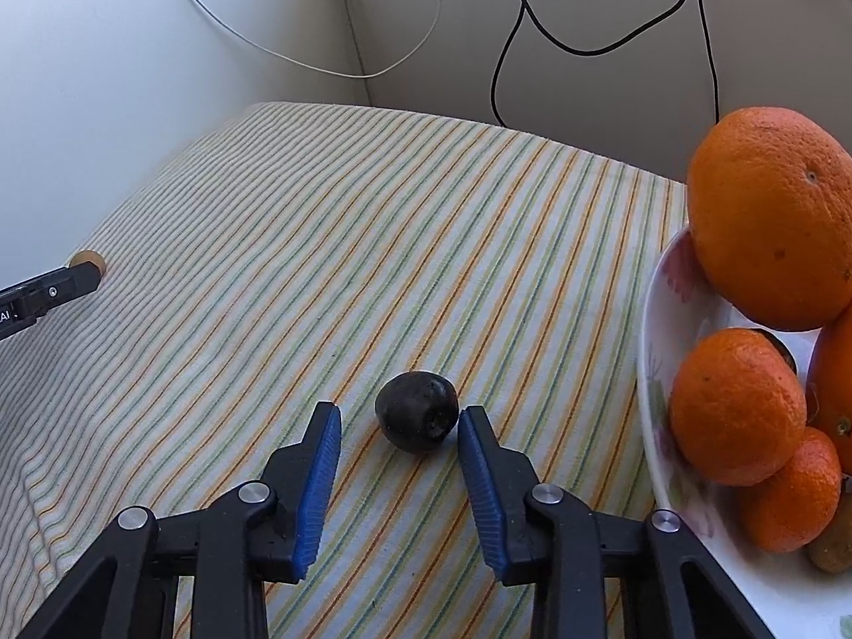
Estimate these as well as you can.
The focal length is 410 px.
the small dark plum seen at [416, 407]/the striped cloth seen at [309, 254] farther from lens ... the striped cloth
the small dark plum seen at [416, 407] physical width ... 2.3 cm
